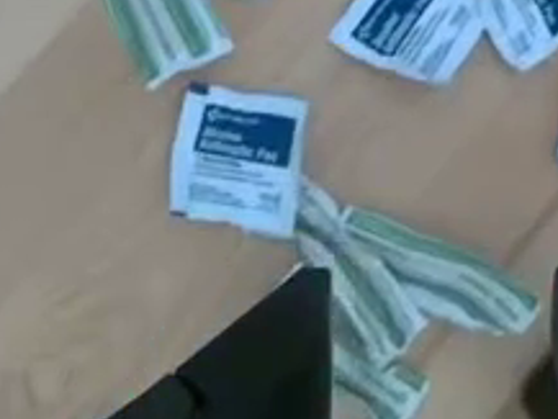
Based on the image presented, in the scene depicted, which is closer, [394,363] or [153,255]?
[153,255]

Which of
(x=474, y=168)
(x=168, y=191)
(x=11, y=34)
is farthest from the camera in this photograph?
(x=474, y=168)

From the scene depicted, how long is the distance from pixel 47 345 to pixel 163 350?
0.040 meters

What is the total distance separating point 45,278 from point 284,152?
94 mm

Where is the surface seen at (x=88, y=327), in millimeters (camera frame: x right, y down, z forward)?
(-66, 41, 306)

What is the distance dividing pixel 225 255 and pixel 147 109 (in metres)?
0.060

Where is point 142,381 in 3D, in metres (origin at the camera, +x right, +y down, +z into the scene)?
(-0.049, 0.062, 0.315)

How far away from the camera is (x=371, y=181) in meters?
0.318

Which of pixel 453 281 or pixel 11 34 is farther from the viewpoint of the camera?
pixel 453 281

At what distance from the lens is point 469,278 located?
32.9 cm

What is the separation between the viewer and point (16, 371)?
30.4 centimetres

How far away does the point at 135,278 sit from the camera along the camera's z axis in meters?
0.306

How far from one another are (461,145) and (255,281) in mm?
96

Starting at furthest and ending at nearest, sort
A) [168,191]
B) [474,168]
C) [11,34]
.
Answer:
[474,168]
[168,191]
[11,34]

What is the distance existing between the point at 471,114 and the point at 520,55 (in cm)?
3.1

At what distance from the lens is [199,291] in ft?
1.025

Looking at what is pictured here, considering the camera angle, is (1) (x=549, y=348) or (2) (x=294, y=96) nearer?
(2) (x=294, y=96)

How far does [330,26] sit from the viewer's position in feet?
0.991

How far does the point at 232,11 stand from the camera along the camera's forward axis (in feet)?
0.963

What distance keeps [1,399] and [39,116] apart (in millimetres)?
100

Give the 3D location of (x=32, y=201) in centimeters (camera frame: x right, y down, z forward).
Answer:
(-8.3, -0.3, 29.3)

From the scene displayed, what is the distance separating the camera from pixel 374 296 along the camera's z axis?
32.3cm

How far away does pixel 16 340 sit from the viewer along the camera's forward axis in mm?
302
